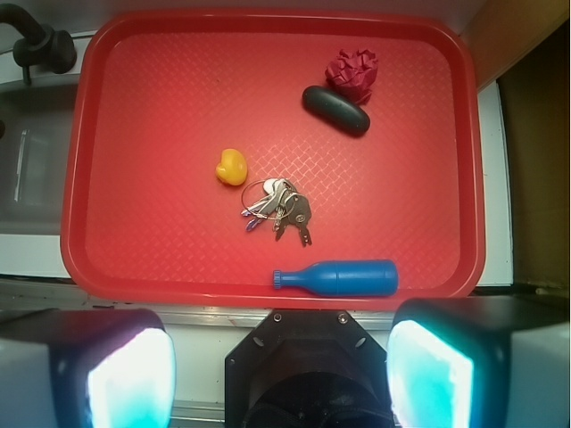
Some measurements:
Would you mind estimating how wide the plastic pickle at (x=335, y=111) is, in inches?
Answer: Approximately 1.0 in.
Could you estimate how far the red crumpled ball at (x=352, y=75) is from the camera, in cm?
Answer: Depth: 27.8 cm.
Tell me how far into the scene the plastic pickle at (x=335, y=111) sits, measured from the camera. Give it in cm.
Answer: The plastic pickle at (x=335, y=111) sits about 28.3 cm away.
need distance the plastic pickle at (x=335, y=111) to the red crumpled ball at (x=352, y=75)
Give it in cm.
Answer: About 3.8 cm.
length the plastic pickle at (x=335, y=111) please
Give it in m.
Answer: Best guess, 0.073 m.
